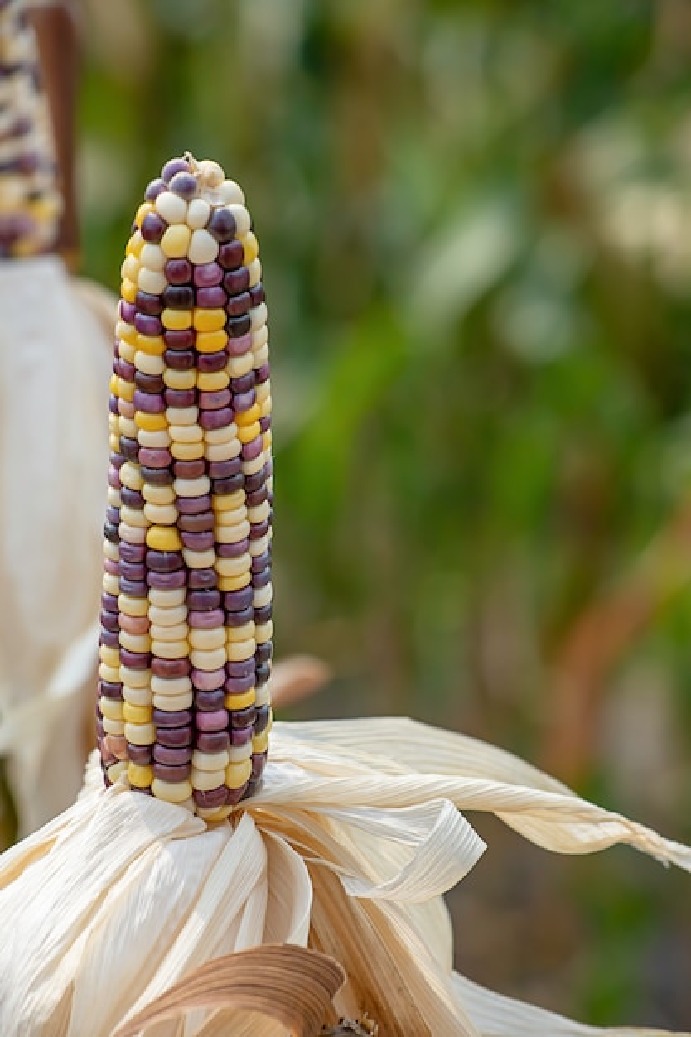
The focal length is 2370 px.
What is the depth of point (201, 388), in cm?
53.3
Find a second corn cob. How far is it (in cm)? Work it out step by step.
Position in the image: (188, 501)
Edge pixels: (183, 804), (193, 163)
Span in pixels = √((193 − 183)² + (804 − 163)²) = 641 px
True span ≈ 14.8 cm
Depth = focal length × true span / span in pixels = 2370 × 14.8 / 641 = 54.7 cm
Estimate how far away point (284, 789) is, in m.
0.57
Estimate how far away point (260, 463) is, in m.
0.55
